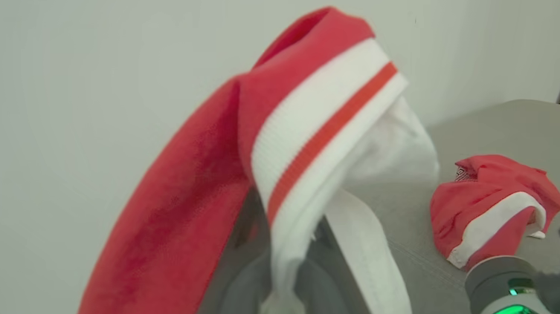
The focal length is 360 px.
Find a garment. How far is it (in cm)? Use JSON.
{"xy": [500, 203], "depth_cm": 42.2}
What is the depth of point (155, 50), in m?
0.451
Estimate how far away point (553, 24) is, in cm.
130.3
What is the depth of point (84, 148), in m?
0.440
